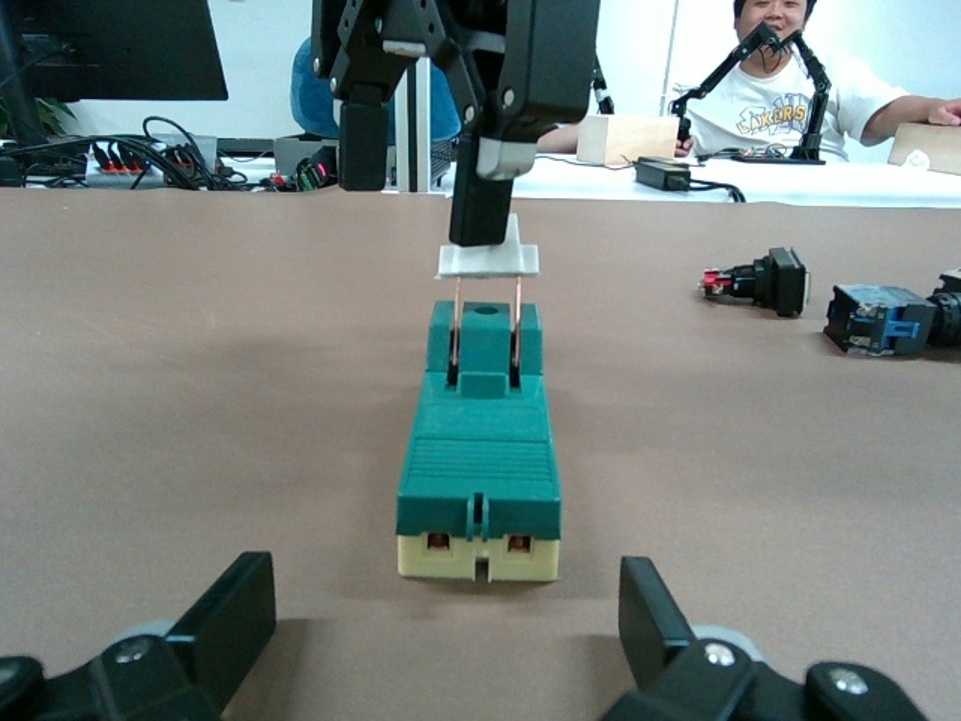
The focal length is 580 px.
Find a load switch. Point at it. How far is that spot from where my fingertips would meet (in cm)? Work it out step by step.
Where the fingertips would meet: at (448, 587), depth ≈ 16.4 cm
Load switch: at (478, 451), depth ≈ 16.6 cm
Forward = object depth − fingertip depth = 16.6 − 16.4 = 0.2 cm
Right of the fingertips ≈ 0.8 cm
Down from the fingertips ≈ -3.8 cm
Distance = √(forward² + right² + down²) = √(0.2² + 0.8² + (-3.8)²) = 3.9 cm
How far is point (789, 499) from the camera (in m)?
0.198
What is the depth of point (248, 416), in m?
0.237
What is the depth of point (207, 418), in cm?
23.5
